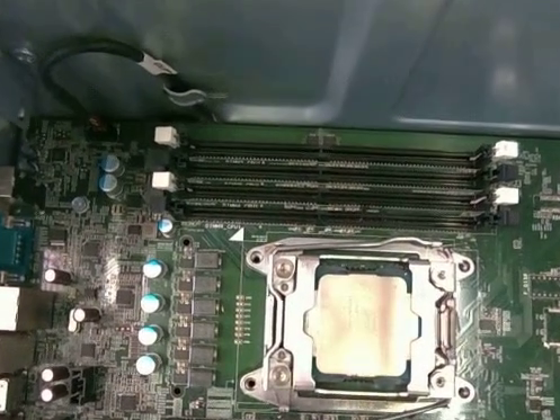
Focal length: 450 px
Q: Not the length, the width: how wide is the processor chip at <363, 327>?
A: about 49 mm
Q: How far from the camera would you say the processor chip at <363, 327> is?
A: about 191 mm
